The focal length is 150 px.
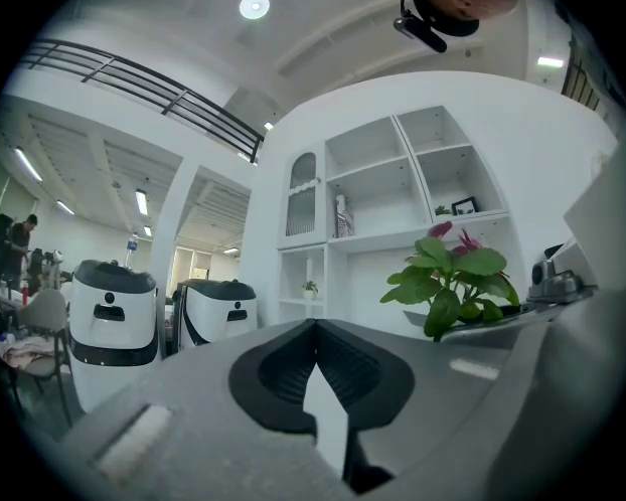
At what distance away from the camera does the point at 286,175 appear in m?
0.88

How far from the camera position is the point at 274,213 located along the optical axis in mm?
1439

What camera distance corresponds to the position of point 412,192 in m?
0.66

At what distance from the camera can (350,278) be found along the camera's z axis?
0.81 m

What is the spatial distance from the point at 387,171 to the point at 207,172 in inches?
78.40

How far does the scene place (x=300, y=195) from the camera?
0.77 meters

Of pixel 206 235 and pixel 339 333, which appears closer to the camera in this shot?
pixel 339 333

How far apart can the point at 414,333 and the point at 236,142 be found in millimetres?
3149

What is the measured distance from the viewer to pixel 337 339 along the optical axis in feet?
0.27

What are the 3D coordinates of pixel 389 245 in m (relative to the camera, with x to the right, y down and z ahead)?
(0.355, -0.020, 0.656)

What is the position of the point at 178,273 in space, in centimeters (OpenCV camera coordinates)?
(-506.5, 87.9, 461.4)

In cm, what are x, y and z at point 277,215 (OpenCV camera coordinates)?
(-33.9, -33.0, 139.8)

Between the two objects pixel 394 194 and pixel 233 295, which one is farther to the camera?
pixel 233 295

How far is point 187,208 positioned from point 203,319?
9.750ft

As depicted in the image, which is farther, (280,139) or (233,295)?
(280,139)

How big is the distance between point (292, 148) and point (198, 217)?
305.9cm

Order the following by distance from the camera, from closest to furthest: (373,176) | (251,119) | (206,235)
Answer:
(373,176)
(251,119)
(206,235)

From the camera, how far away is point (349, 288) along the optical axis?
786 mm

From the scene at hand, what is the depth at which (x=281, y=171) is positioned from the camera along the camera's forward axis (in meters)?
1.55

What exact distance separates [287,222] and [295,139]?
1.42m

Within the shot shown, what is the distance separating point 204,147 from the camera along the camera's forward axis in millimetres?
1420

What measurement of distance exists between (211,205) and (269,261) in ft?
7.89

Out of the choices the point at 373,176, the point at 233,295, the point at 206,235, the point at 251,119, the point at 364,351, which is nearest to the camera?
the point at 364,351
